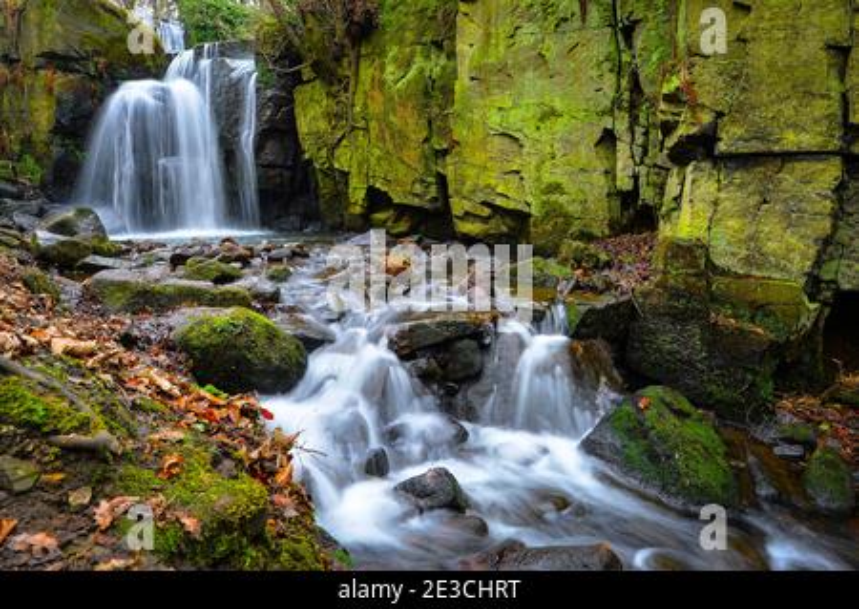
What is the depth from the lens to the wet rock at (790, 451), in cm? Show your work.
Edge pixels: (772, 449), (805, 453)
Actual span across the view ≈ 35.7 cm
Span in pixels = √((805 - 772)² + (453 - 449)²) = 33 px
Focal length ≈ 640 px
Distance from the camera = focal length × actual span / span in pixels = 640 × 35.7 / 33 = 692.4 cm
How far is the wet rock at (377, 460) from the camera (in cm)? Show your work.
Edge pixels: (380, 447), (380, 477)
Actual span across the view ≈ 29.1 cm
Span in pixels = 477 - 447 = 30 px
Distance from the camera = focal length × actual span / span in pixels = 640 × 29.1 / 30 = 620.8 cm
